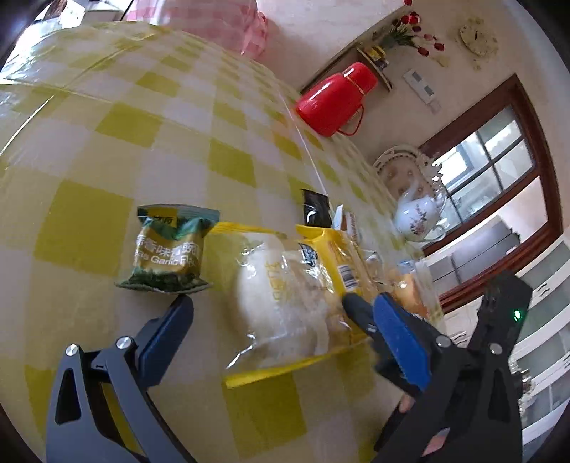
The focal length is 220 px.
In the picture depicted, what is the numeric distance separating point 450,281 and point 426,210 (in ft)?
7.738

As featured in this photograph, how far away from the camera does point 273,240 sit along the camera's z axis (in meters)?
0.144

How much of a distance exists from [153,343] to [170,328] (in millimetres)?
13

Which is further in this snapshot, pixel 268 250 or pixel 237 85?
pixel 237 85

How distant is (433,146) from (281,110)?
1284 mm

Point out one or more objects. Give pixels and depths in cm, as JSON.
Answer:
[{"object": "yellow-checked table", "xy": [107, 142], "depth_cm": 11.8}, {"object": "white bun", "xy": [285, 296], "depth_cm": 11.8}, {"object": "decorative plate", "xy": [395, 167], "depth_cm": 124.3}, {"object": "green garlic-pea packet", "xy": [167, 249], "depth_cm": 9.8}]

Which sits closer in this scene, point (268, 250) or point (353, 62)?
point (268, 250)

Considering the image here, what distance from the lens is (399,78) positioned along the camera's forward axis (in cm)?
98.7

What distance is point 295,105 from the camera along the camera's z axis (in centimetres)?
57.1

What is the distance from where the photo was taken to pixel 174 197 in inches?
5.70

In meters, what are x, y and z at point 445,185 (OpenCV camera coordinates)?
(1.280, -0.390, 1.370)

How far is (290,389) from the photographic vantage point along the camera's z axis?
0.414ft

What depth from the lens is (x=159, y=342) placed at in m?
0.070

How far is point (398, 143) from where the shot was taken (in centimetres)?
121.6

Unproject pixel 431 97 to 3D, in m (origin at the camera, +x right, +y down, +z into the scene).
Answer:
(0.962, -0.893, 0.977)

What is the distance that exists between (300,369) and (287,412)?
36 mm

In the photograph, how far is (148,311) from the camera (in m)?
0.096
